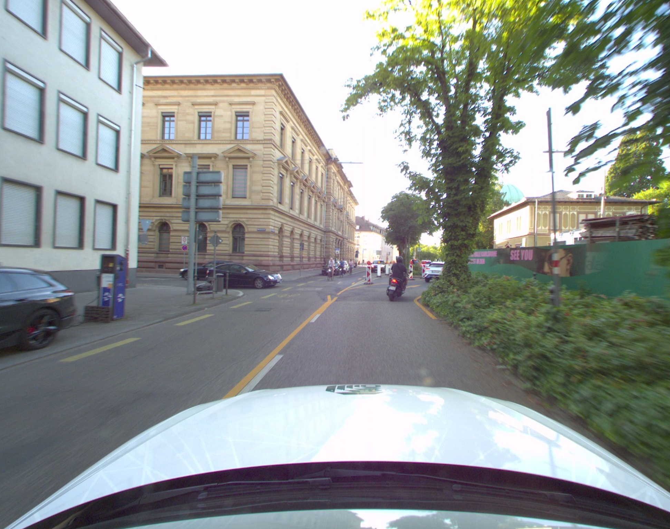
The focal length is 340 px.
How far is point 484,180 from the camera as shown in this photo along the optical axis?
10462 millimetres

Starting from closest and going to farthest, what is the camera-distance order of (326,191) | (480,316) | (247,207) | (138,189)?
(480,316)
(138,189)
(247,207)
(326,191)

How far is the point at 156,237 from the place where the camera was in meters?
29.4

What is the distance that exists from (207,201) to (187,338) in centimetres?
898

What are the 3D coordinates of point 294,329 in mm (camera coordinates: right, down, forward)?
(-888, 1413, 7527)

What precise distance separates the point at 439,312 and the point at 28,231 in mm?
13332

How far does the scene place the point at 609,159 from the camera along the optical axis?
2702 mm

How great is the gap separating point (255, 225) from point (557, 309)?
25043 millimetres

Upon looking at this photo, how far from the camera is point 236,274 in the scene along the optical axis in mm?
19000

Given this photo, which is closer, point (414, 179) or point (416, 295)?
point (414, 179)

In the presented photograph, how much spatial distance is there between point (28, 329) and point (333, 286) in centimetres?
1449

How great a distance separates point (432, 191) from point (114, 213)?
13884 millimetres

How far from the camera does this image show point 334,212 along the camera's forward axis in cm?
5268

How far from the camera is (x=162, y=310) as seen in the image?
10.5 meters

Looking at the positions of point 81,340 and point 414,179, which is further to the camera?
point 414,179

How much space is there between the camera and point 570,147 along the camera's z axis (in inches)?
126

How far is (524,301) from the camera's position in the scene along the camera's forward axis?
258 inches

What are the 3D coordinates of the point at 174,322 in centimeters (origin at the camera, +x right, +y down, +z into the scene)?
(-422, 150, 908)

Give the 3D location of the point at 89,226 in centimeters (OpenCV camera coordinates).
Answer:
(-981, -153, 1381)

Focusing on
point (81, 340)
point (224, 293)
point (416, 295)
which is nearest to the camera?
point (81, 340)

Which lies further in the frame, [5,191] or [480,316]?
[5,191]

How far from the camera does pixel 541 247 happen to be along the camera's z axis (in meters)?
10.6

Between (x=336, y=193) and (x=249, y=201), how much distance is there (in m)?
29.9
